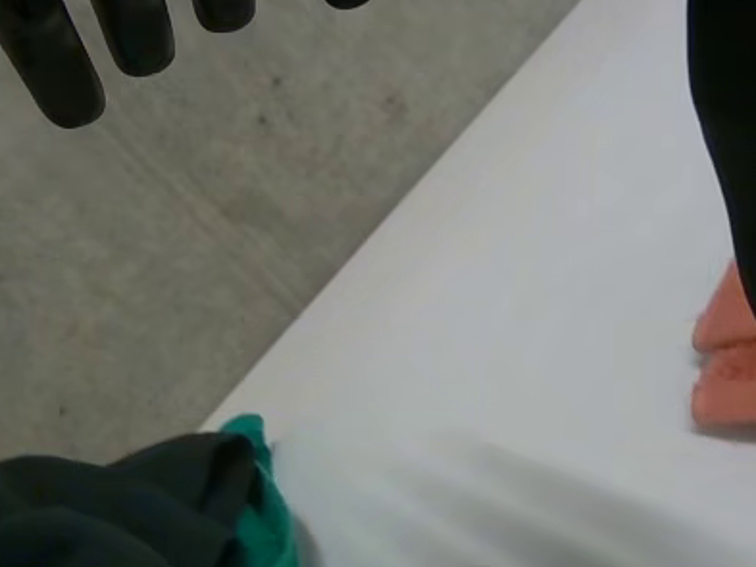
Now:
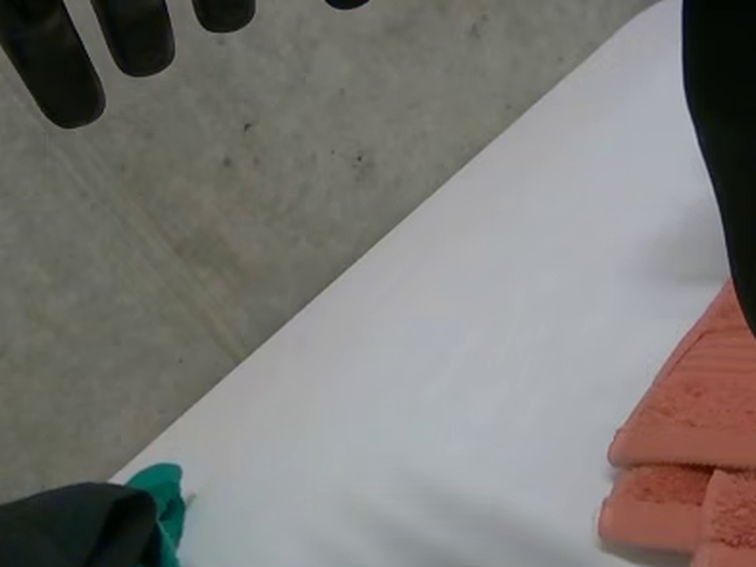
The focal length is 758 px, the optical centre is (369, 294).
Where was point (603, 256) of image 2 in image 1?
[655, 163]
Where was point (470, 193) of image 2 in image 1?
[505, 122]
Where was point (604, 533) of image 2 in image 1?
[699, 416]
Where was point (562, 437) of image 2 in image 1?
[640, 337]
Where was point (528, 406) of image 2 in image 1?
[600, 314]
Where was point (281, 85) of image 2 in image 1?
[306, 37]
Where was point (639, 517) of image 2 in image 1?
[732, 396]
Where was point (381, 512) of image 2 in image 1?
[469, 430]
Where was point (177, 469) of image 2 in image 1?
[259, 419]
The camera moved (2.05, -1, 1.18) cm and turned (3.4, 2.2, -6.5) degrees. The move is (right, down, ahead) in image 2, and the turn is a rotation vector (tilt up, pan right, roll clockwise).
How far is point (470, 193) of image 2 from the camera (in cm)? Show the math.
Same point in image 1: (505, 122)
Lens distortion: small
Corrected for the turn = (505, 122) rotated by (-3.4, -2.2, 6.5) degrees = (490, 184)
Shift in x = 490 - 470 = 20 px
Pixels from centre = 490 - 369 = 121 px
Depth = (focal length · move right - pixels from centre · move ahead) / shift = (758 · 2.05 - 121 · 1.18) / 20 = (1553.9 - 142.78) / 20 = 1411.12 / 20 = 70.6 cm
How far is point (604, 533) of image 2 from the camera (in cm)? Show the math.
Same point in image 1: (699, 416)
Lens distortion: small
Corrected for the turn = (699, 416) rotated by (-3.4, -2.2, 6.5) degrees = (651, 495)
Shift in x = 651 - 604 = 47 px
Pixels from centre = 651 - 369 = 282 px
Depth = (focal length · move right - pixels from centre · move ahead) / shift = (758 · 2.05 - 282 · 1.18) / 47 = (1553.9 - 332.76) / 47 = 1221.14 / 47 = 26.0 cm
